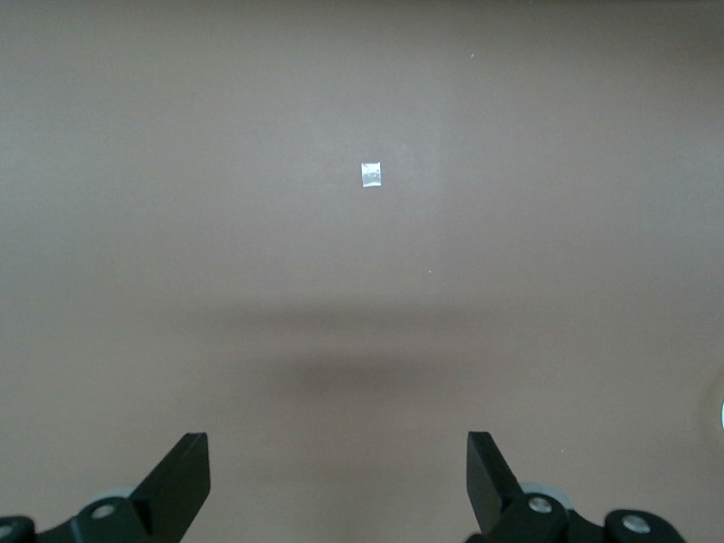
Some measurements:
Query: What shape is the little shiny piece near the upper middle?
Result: It's roughly square.
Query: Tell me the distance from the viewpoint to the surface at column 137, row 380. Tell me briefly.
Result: Estimated at 59.6 centimeters.
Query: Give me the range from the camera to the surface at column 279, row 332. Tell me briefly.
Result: Its depth is about 59.1 centimeters.
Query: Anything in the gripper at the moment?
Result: No, the fingers are open with nothing between them.
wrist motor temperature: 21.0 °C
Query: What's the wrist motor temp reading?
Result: 21.0 °C
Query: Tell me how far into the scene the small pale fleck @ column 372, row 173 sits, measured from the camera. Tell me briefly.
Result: Depth: 56.8 centimeters.
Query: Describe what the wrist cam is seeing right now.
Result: Two dark gripper fingers at the bottom edge over a plain greyish-brown surface, with a small shiny pale square and a few tiny specks on it.
